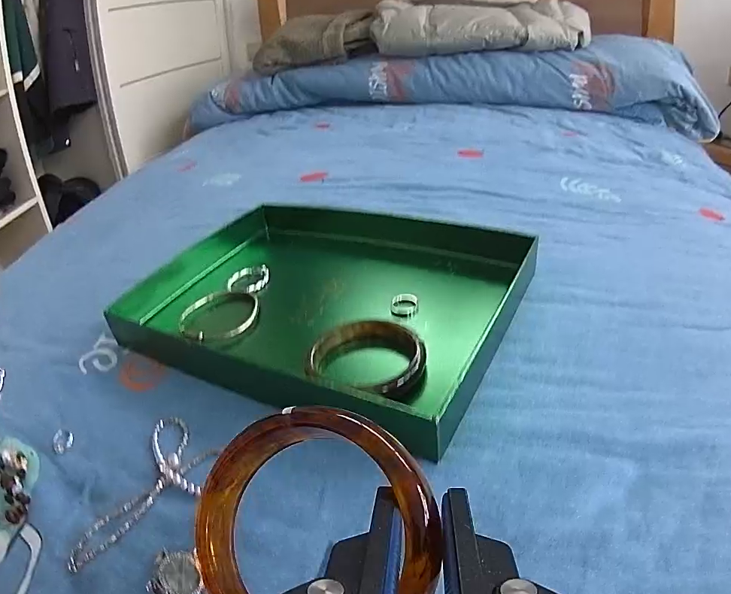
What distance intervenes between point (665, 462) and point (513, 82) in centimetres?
115.5

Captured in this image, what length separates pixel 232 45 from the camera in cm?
184.2

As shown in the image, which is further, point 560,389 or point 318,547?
point 560,389

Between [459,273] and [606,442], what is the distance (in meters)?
0.202

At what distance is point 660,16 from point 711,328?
5.121 ft

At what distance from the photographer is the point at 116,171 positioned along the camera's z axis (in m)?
1.459

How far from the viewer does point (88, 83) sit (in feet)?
4.086

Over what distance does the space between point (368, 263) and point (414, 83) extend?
957 millimetres

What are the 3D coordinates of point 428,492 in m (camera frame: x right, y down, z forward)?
(0.015, 0.050, 0.110)

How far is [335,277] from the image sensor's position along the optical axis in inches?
15.96

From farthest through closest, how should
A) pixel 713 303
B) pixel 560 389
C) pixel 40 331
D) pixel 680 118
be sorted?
1. pixel 680 118
2. pixel 40 331
3. pixel 713 303
4. pixel 560 389

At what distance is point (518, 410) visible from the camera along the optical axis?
252mm

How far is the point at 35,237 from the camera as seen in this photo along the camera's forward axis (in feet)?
4.062

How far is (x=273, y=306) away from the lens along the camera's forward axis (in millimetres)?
376

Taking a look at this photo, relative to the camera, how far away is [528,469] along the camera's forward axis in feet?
0.709

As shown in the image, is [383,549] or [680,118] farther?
[680,118]

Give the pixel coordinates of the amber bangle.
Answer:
(291, 504)

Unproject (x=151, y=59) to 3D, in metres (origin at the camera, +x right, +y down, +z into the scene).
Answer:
(-0.811, -0.916, 1.446)
